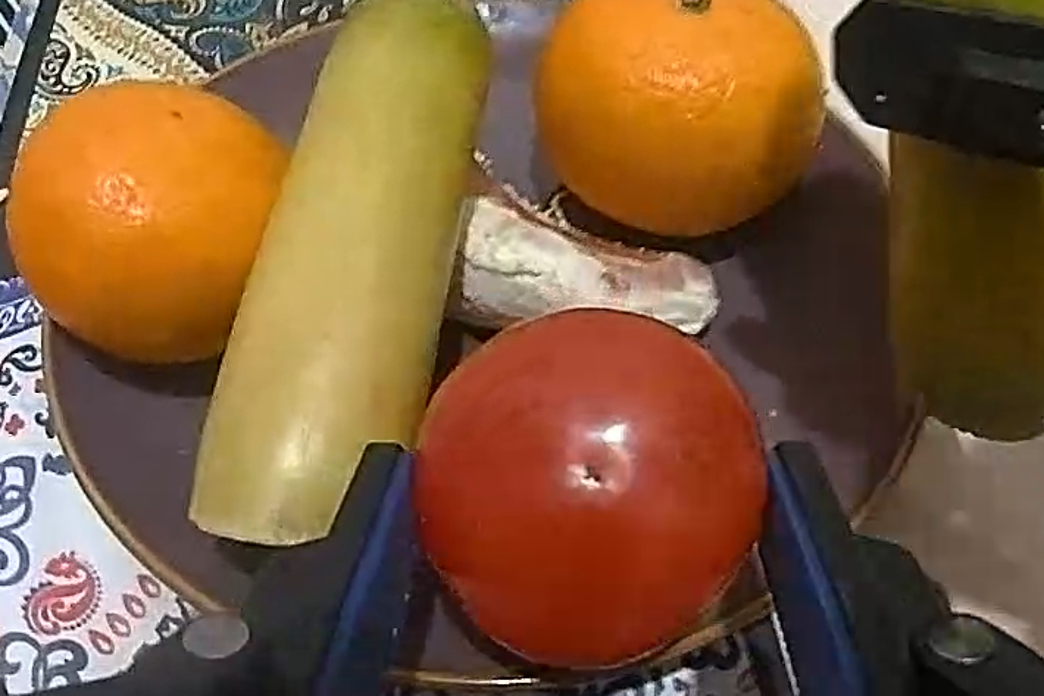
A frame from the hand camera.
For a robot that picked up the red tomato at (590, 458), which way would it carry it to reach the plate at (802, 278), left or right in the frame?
Right.

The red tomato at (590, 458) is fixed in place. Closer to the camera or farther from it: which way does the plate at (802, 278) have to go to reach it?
Closer.

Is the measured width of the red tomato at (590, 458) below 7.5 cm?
Yes.

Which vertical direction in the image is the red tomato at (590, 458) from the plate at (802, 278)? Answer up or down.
Down.

